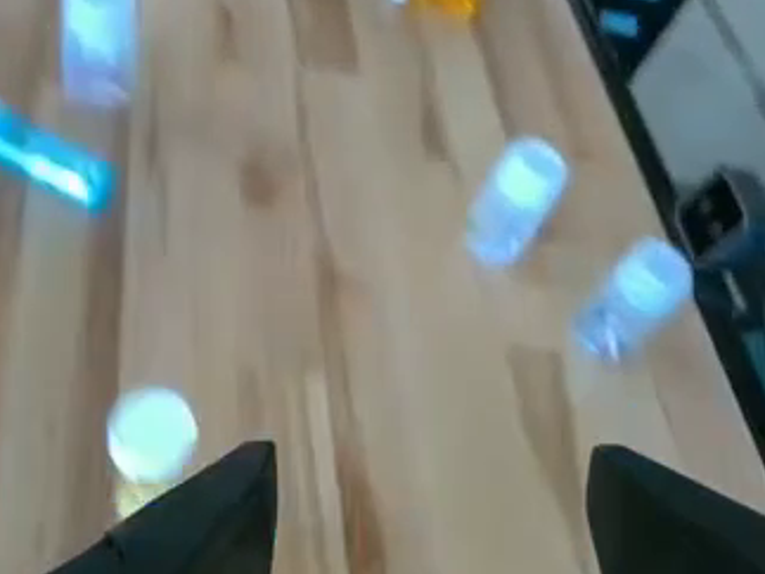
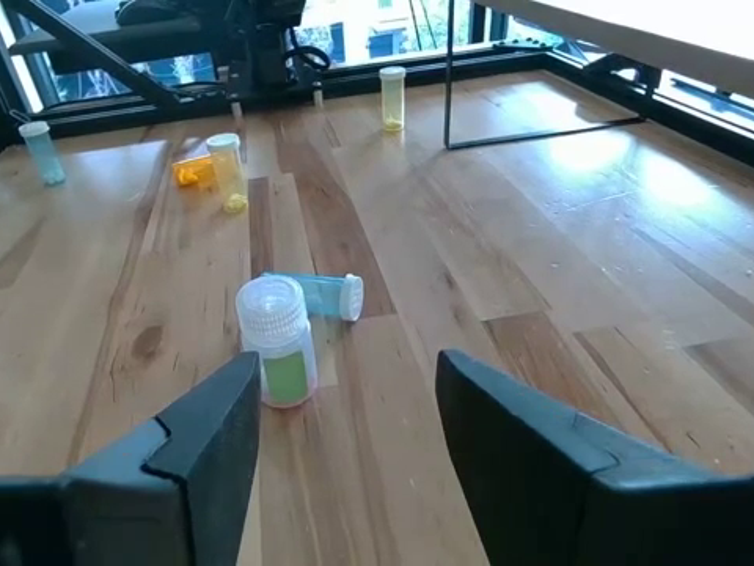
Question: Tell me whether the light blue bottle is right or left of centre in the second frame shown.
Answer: left

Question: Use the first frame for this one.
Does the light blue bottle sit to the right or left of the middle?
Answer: left

